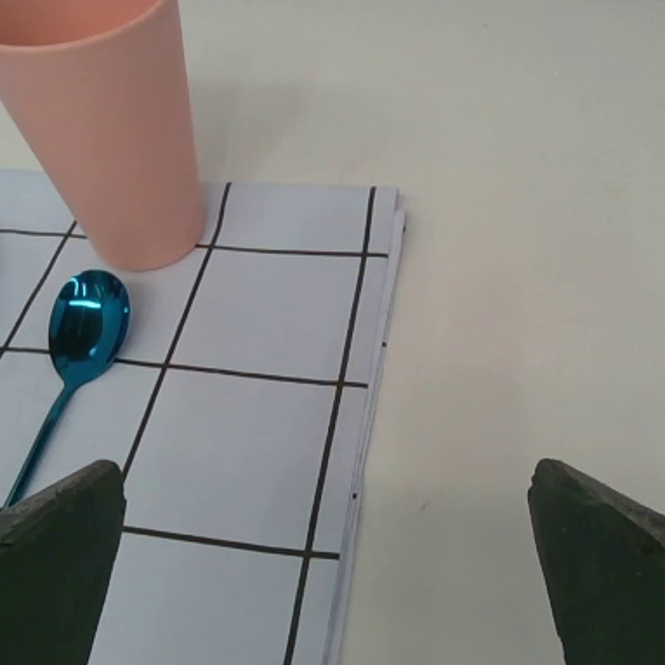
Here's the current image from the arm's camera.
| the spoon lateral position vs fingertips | Left by 10.7 cm |
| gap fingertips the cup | 19.6 cm |
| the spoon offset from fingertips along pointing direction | 14.0 cm |
